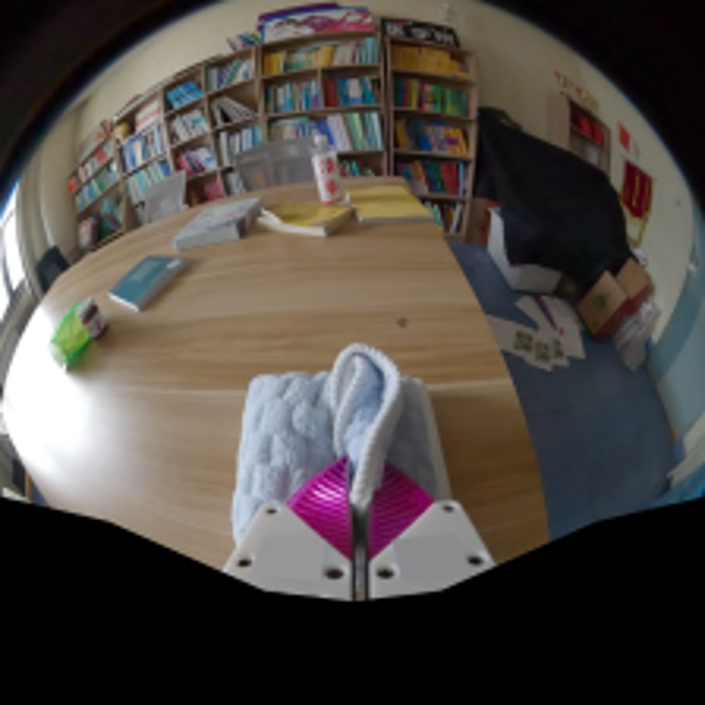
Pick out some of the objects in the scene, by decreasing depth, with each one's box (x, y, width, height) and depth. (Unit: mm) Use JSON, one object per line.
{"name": "wooden bookshelf", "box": [261, 31, 126, 145], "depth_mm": 1551}
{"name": "gray chair", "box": [145, 170, 44, 53], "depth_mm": 1449}
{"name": "cardboard box", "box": [488, 208, 75, 85], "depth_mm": 1354}
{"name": "paper sheet", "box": [488, 315, 47, 44], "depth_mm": 1219}
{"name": "gray chair", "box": [233, 135, 82, 57], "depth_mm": 1127}
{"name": "yellow book", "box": [346, 186, 88, 41], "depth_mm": 631}
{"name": "gray book", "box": [173, 198, 88, 54], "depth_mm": 573}
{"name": "yellow book", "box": [258, 201, 98, 35], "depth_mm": 571}
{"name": "white bottle", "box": [312, 132, 34, 73], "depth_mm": 533}
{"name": "teal book", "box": [110, 255, 76, 57], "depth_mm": 505}

